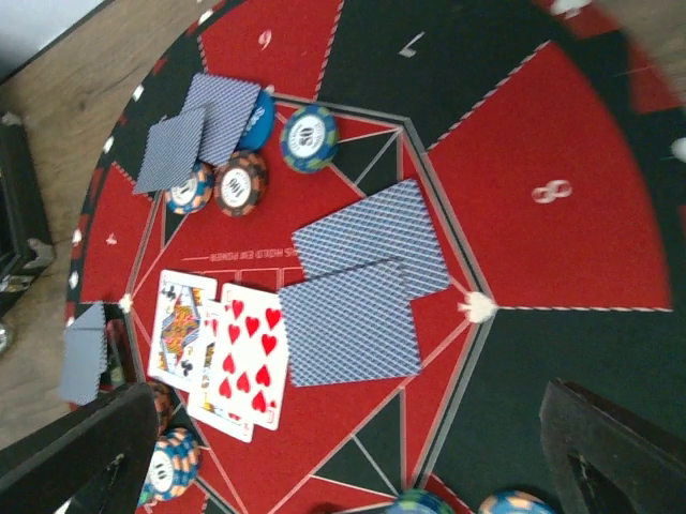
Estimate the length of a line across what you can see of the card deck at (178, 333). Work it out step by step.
Real span ≈ 8.5 cm
Opposite edges: (169, 384), (189, 274)
Apparent span = √((189 − 169)² + (384 − 274)²) = 112 px
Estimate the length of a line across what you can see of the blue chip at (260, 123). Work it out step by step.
Real span ≈ 3.8 cm
Opposite edges: (249, 149), (271, 98)
Apparent span = √((271 − 249)² + (149 − 98)²) = 56 px
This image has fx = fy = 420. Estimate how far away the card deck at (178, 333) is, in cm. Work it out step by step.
Distance from the camera = focal length × real span / apparent span = 420 × 8.5 / 112 = 31.9 cm
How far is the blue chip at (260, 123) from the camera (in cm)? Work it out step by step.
Distance from the camera = focal length × real span / apparent span = 420 × 3.8 / 56 = 28.5 cm
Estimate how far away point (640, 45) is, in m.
0.182
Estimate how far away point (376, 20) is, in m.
0.252
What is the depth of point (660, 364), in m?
0.169
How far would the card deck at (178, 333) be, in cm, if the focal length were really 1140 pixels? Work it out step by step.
Distance from the camera = focal length × real span / apparent span = 1140 × 8.5 / 112 = 86.5 cm
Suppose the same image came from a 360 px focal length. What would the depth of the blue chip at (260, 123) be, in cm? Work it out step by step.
Distance from the camera = focal length × real span / apparent span = 360 × 3.8 / 56 = 24.4 cm
